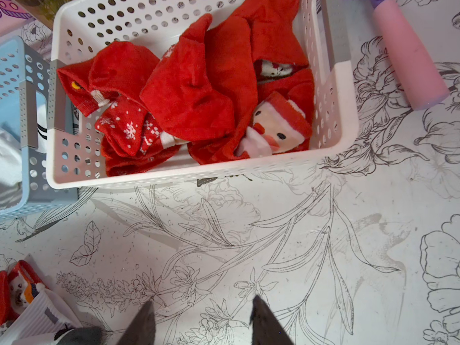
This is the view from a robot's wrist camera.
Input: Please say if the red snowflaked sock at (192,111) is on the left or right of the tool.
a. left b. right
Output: a
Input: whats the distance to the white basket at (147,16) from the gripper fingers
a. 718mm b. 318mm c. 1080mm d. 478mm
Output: b
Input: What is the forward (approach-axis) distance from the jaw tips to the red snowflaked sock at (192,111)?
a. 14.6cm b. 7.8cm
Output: a
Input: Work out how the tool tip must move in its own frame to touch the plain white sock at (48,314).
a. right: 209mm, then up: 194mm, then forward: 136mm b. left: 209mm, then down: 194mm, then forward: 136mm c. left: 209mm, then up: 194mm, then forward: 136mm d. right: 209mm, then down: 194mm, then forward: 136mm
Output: b
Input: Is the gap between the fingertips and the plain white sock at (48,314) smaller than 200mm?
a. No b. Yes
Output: a
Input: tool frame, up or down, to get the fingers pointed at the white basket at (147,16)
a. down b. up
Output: b
